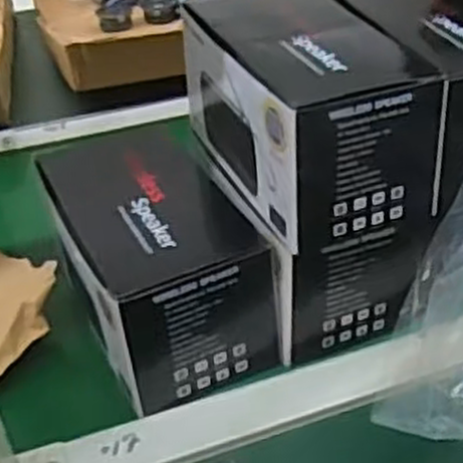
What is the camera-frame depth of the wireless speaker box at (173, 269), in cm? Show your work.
Edges: (119, 132), (217, 390)
Actual size parallel to the image plane ≈ 19.8 cm
Size in pixels = √((217 − 119)² + (390 − 132)²) = 276 px
Focal length ≈ 790 px
Distance from the camera = focal length × actual size ÷ size in pixels = 790 × 19.8 ÷ 276 = 56.7 cm
